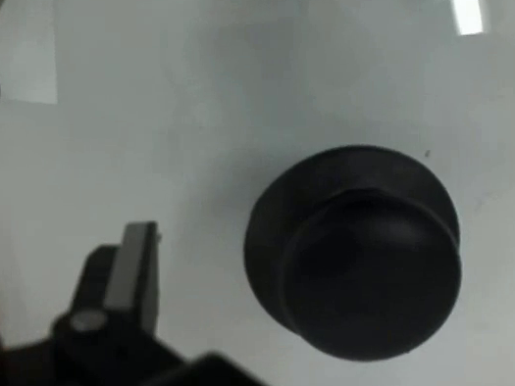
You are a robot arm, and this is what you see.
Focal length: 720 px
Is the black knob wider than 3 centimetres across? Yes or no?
Yes.
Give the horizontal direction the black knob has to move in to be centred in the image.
left
